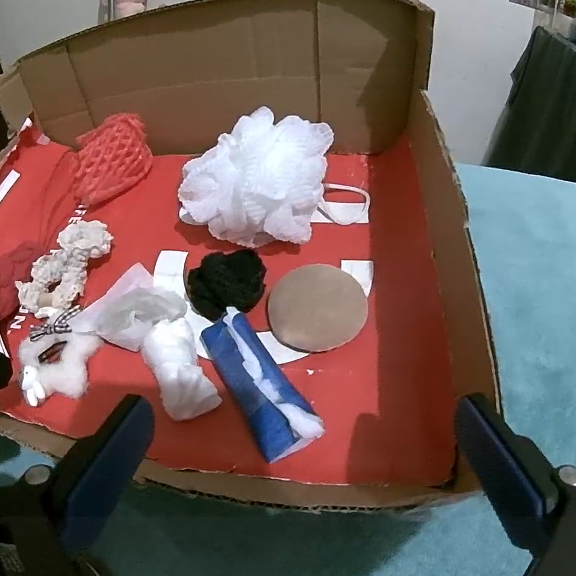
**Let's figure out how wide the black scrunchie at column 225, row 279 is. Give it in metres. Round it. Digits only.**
0.03

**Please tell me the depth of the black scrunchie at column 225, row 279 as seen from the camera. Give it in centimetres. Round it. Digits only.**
18

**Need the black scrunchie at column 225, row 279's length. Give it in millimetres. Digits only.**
43

